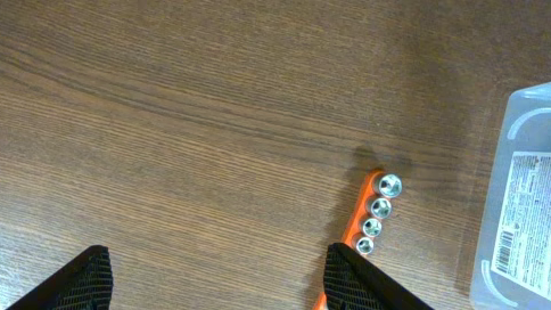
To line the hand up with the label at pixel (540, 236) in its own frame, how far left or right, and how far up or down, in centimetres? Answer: right by 17.2 and down by 6.4
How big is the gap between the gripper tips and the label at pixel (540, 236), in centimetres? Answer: 20.1
